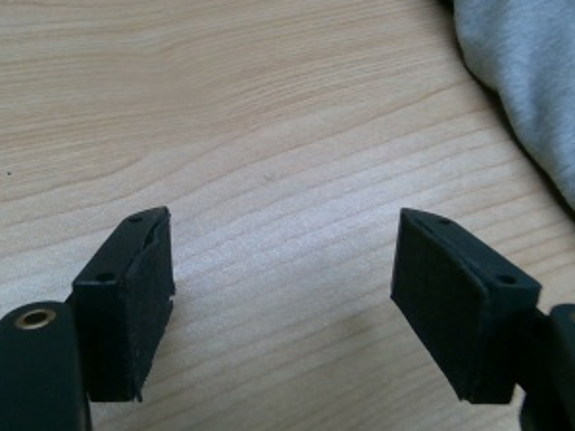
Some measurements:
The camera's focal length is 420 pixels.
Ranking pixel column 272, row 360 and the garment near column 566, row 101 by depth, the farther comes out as the garment near column 566, row 101.
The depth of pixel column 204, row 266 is 11.7 centimetres.
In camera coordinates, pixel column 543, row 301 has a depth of 13.0 centimetres.
